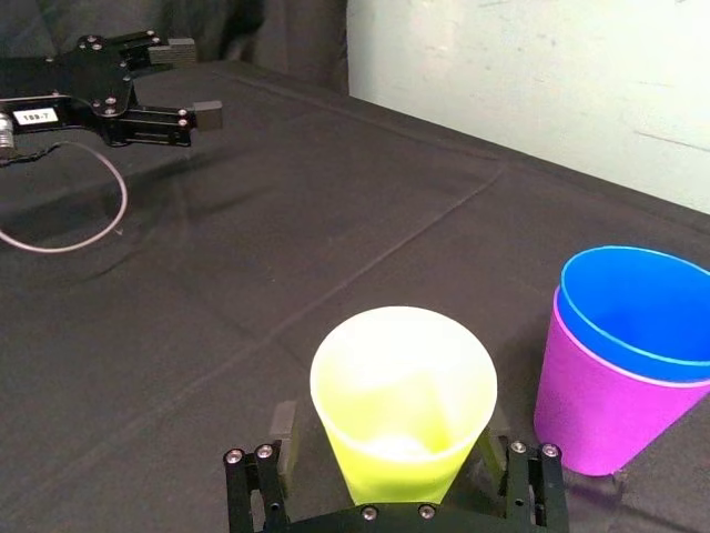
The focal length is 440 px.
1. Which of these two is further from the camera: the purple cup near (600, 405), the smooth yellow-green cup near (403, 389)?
the smooth yellow-green cup
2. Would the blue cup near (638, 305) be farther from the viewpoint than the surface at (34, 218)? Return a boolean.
false
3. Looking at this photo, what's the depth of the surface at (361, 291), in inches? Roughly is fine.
roughly 12 inches
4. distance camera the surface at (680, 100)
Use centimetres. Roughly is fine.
roughly 55 centimetres
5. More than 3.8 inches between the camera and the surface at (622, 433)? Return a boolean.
true
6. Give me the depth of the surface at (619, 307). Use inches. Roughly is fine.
roughly 8 inches
